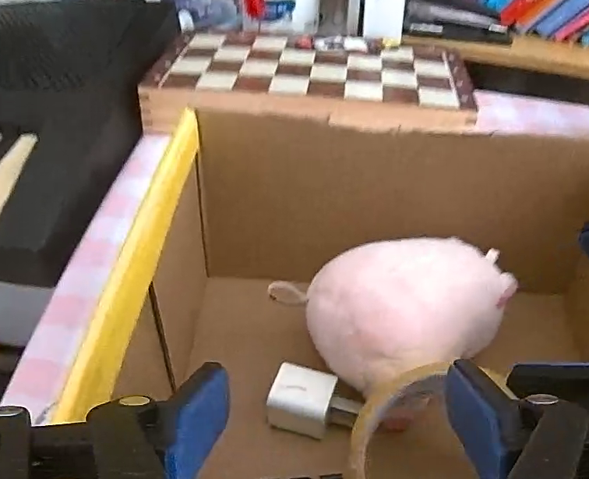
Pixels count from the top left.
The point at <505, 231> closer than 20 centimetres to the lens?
no
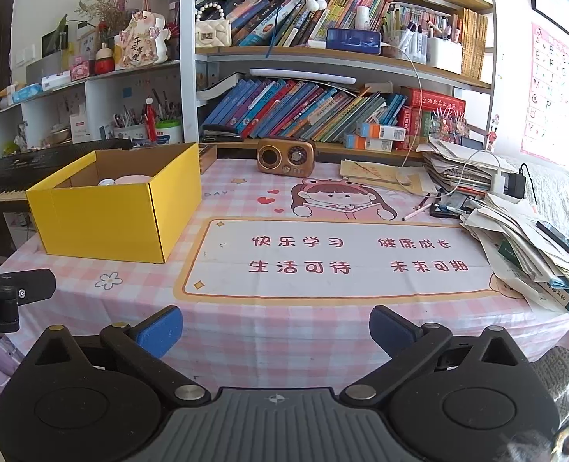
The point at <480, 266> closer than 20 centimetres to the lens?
no
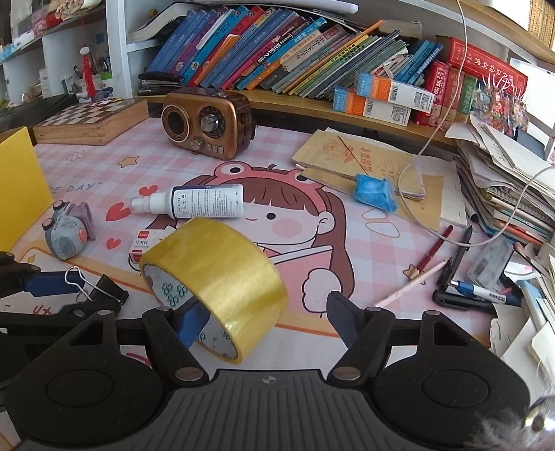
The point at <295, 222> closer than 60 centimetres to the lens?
yes
